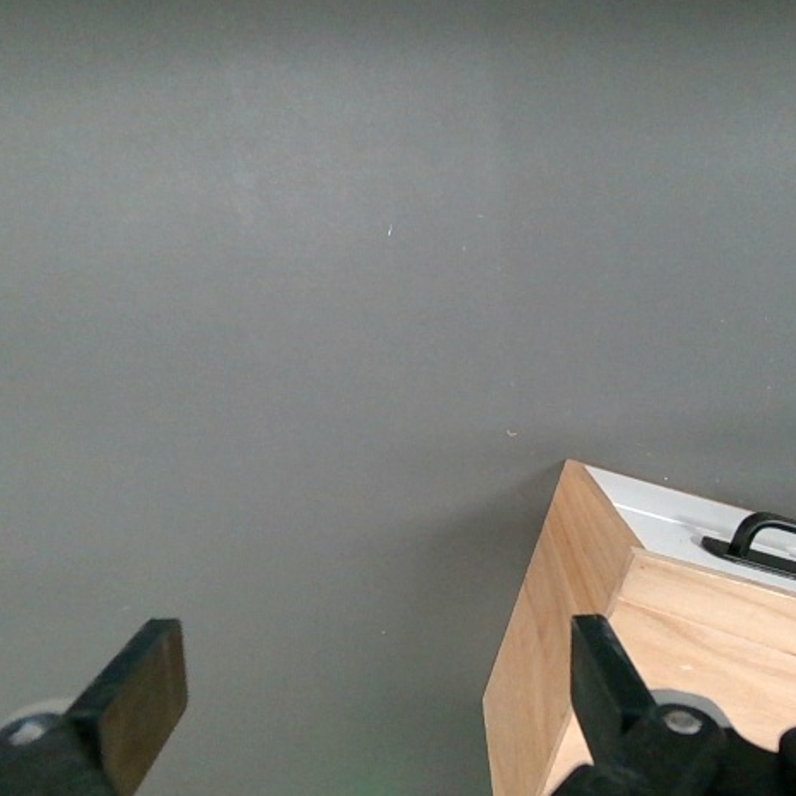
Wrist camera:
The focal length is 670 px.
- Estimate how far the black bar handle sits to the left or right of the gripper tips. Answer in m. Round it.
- Right: 0.24 meters
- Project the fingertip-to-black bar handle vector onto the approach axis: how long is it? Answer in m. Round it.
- 0.27 meters
